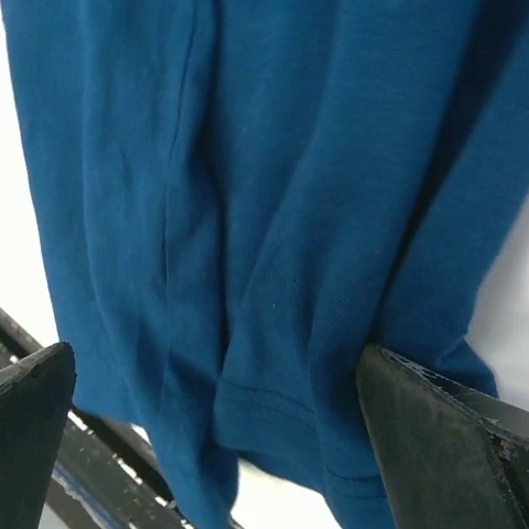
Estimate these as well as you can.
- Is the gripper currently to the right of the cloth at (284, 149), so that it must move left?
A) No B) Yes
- A)
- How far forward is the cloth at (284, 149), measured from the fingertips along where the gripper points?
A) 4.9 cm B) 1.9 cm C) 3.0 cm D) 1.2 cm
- C)
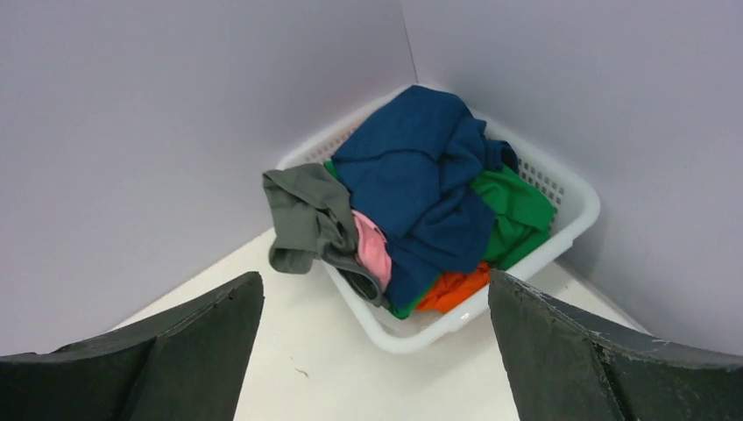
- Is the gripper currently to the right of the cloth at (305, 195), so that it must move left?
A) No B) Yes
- B)
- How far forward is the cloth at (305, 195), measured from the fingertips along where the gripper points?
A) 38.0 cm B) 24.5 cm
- B)
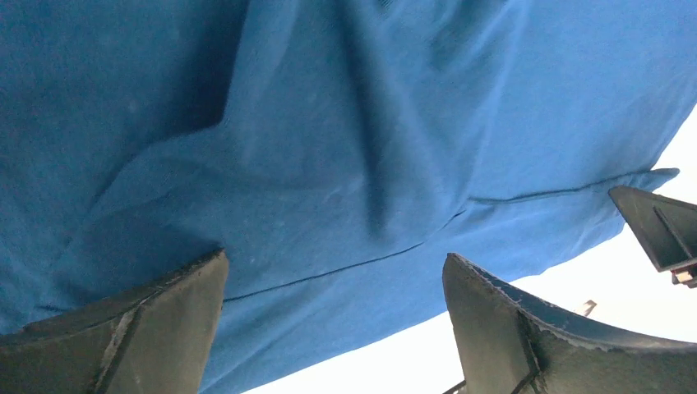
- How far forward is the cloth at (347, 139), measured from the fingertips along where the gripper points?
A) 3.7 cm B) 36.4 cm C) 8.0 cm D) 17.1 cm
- A)
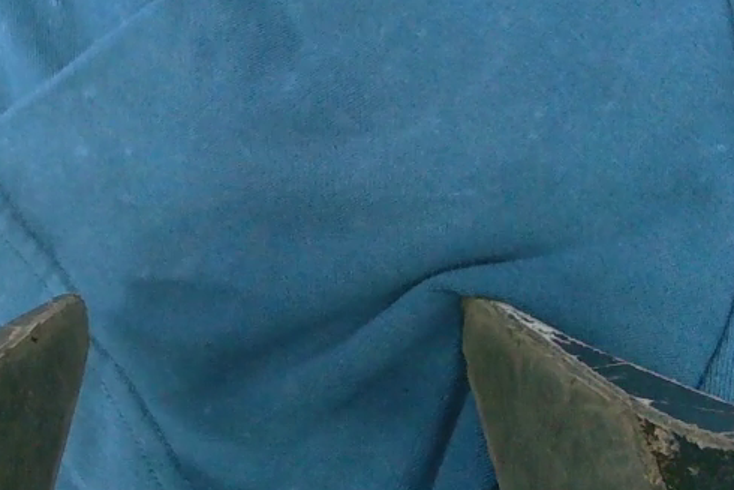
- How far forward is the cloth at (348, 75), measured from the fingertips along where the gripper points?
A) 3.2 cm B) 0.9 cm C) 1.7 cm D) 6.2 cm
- A)
